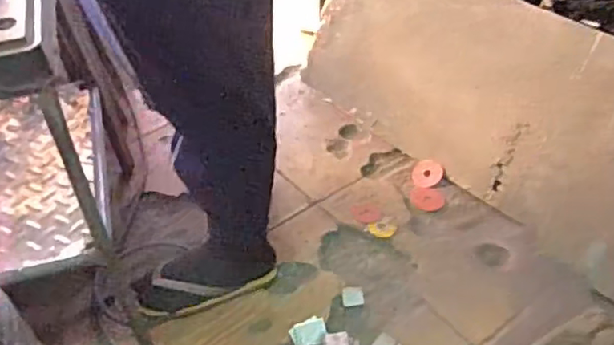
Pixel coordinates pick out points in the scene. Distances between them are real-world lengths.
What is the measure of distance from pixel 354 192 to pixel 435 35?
1.146ft

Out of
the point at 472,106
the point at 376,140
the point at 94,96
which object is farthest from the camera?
the point at 376,140

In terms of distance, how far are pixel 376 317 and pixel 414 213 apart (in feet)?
0.836

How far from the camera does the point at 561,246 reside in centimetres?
105.5

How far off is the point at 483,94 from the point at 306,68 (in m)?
0.455

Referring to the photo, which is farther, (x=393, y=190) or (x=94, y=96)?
(x=393, y=190)

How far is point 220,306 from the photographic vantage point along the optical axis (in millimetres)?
993

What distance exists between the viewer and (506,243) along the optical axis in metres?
1.105

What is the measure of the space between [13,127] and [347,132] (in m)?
0.657

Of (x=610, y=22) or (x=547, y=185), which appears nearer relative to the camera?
(x=547, y=185)

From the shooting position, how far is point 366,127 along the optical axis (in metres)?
1.328

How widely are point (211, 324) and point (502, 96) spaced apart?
66.1 centimetres

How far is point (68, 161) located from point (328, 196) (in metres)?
0.551

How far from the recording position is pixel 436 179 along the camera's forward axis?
47.80 inches

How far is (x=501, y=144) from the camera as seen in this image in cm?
113.7

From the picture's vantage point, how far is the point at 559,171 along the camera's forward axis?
105.3 centimetres

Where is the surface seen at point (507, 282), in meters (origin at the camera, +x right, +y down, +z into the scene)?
(0.351, 0.191, 1.059)

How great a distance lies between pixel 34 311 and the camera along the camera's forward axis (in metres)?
0.913

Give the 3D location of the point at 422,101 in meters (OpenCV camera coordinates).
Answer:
(0.236, -0.145, 1.237)

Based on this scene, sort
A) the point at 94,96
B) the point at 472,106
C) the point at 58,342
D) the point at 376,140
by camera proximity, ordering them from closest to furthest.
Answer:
1. the point at 58,342
2. the point at 94,96
3. the point at 472,106
4. the point at 376,140

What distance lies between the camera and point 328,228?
1123 mm

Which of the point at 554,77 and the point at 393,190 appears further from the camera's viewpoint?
the point at 393,190

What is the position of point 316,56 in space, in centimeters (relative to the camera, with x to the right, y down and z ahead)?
(2.1, -26.9, 140.7)
